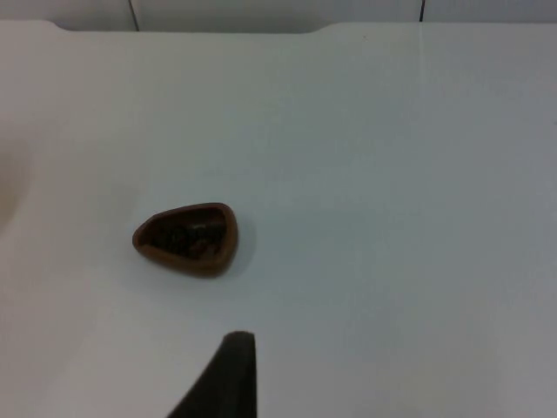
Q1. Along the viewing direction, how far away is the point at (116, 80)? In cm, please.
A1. Close to 67.8 cm.

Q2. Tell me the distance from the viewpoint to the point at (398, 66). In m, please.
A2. I'd say 0.667 m.

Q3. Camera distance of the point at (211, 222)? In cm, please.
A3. The point at (211, 222) sits about 50.3 cm away.

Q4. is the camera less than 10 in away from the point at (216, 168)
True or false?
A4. false

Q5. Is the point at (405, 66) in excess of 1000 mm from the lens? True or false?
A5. false

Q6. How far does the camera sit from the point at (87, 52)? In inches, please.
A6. Depth: 28.5 in.

